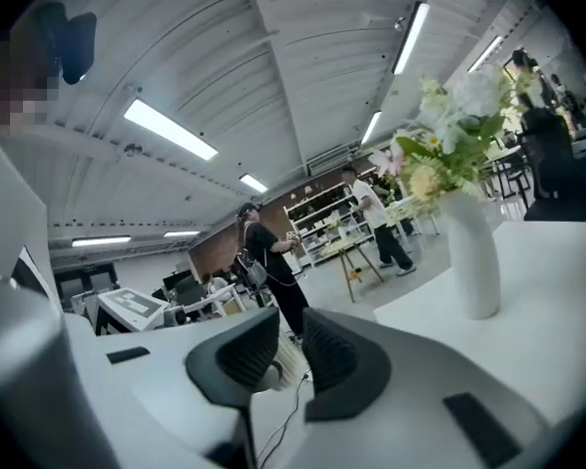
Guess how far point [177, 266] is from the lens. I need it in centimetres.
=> 396.3 centimetres
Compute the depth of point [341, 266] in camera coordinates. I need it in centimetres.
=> 317.0 centimetres
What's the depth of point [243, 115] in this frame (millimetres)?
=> 1737 millimetres
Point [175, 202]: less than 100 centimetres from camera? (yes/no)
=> no
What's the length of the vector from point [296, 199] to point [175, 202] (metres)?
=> 3.162 metres
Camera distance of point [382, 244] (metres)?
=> 1.766 metres
